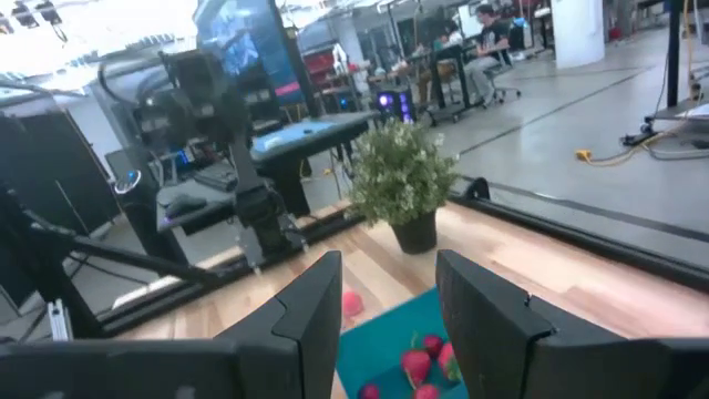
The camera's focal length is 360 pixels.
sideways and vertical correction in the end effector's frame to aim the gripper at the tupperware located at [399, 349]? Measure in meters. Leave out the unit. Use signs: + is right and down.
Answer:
0.039, 0.247
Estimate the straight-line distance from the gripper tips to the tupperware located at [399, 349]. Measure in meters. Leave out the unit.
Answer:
0.340
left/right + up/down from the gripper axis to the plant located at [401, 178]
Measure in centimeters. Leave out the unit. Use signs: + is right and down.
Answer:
5.5, 9.7
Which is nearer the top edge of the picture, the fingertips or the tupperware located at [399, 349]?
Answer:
the fingertips
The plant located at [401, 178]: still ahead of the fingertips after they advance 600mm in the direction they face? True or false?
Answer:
false
